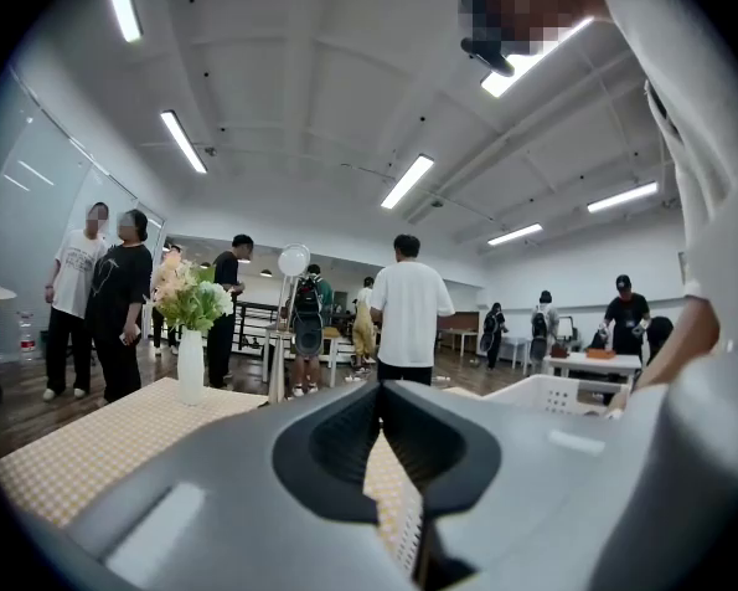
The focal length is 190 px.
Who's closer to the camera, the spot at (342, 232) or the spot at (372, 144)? Pretty sure it's the spot at (372, 144).
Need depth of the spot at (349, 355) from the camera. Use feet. 12.3 feet or so.
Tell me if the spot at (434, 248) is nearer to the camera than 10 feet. no
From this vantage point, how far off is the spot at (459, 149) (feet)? Estimated at 7.2 feet.
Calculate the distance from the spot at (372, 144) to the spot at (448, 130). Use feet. Roughly 3.8 feet.
